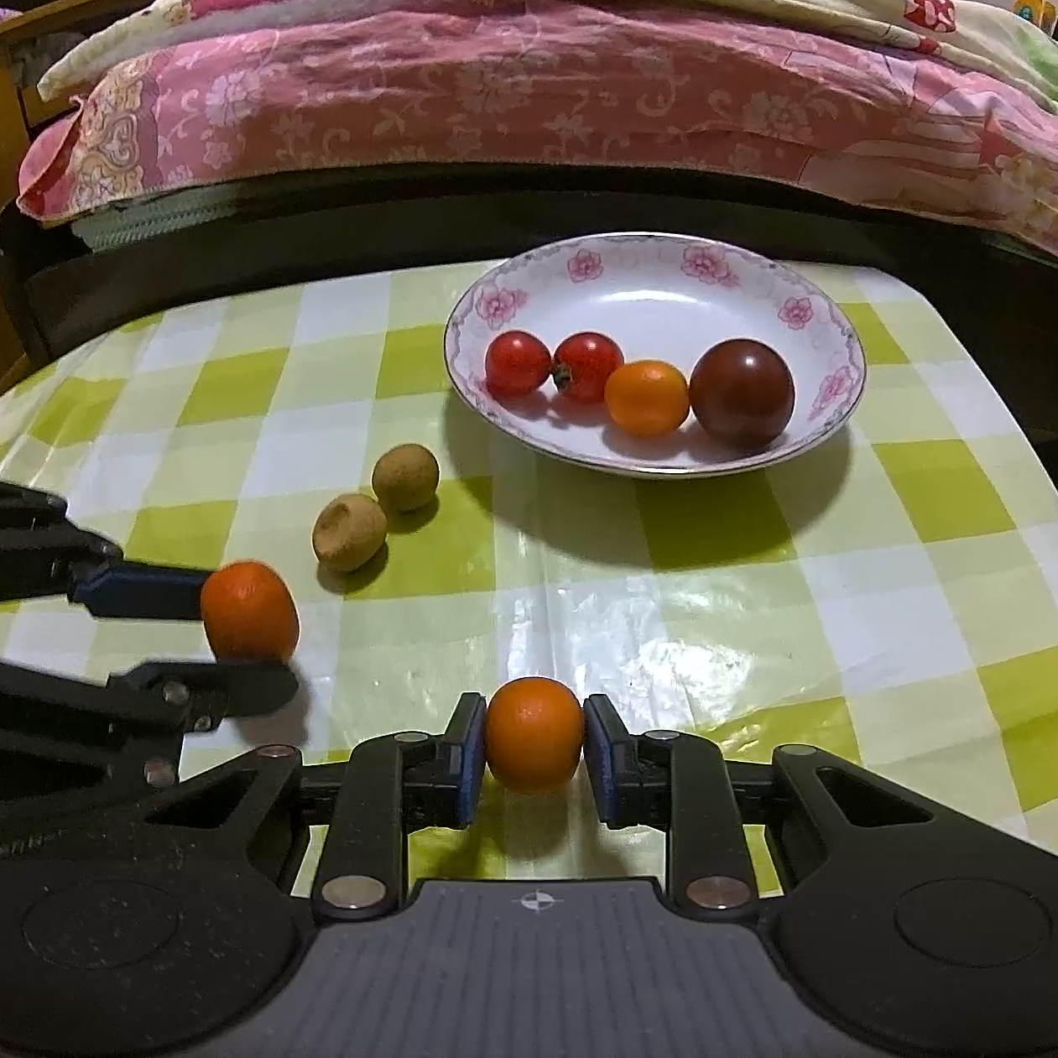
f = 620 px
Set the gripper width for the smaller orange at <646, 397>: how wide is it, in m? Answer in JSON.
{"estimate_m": 0.033}
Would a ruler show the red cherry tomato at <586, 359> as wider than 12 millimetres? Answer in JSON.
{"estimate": true}
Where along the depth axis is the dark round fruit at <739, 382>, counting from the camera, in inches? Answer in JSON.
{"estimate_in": 8.4}
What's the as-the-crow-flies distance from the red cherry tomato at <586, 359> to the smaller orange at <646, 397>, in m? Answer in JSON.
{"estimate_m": 0.031}
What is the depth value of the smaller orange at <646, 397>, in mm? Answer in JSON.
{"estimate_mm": 228}
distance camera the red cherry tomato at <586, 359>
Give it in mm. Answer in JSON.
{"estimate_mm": 240}
